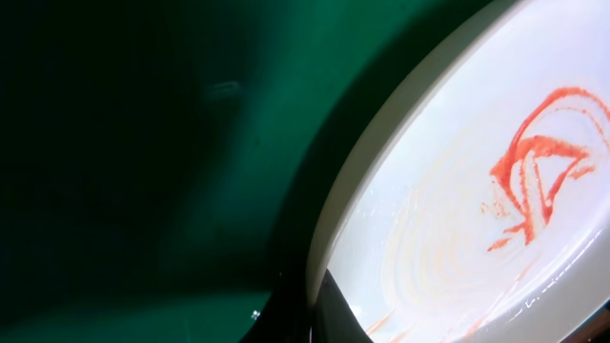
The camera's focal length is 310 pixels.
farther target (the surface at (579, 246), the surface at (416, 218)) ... The surface at (579, 246).
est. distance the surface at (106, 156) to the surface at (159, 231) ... 2.1 centimeters.
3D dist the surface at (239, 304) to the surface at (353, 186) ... 5.1 centimeters.
